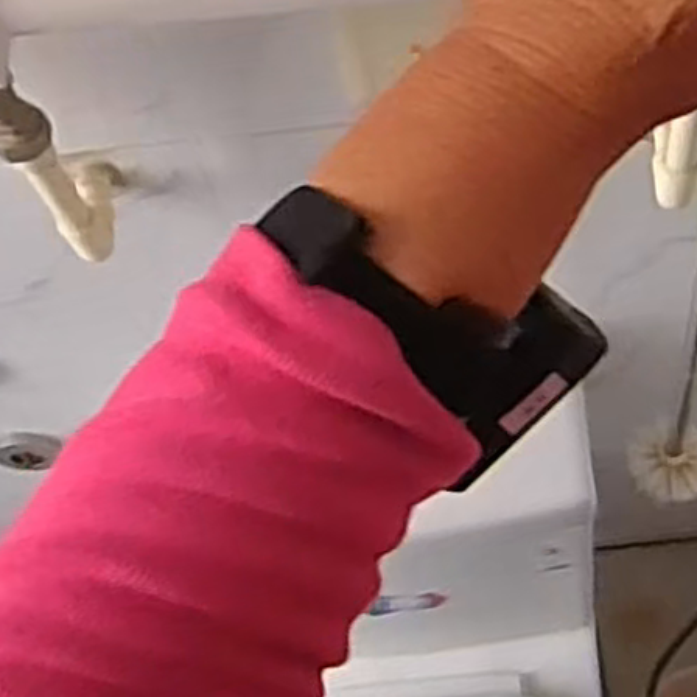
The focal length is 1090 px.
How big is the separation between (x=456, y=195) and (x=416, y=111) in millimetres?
25

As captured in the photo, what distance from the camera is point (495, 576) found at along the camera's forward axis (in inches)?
45.48

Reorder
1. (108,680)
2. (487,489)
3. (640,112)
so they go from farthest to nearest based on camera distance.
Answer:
(487,489) → (640,112) → (108,680)

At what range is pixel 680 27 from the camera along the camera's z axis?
0.281 meters

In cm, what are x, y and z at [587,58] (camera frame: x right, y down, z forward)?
(6.2, -7.4, 28.5)

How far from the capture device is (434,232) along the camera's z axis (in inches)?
11.33

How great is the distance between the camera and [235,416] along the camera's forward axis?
27.4cm

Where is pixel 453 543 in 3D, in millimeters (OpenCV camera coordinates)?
(116, 216, 1189)

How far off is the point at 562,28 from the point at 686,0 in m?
0.032

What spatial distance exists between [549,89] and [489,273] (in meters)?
0.049

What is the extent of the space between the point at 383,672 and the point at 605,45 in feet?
3.442

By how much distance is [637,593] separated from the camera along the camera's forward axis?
1400 mm

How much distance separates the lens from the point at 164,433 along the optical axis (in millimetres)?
282

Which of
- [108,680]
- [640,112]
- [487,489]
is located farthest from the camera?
[487,489]

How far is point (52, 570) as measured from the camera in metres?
0.273

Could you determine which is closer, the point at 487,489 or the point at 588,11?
the point at 588,11

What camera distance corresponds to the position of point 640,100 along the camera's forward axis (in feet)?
0.959

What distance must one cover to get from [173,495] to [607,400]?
870 mm

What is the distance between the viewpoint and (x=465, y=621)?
1185mm

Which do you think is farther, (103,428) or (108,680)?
(103,428)

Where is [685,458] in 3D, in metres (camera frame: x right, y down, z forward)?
(0.316, 0.101, 0.992)
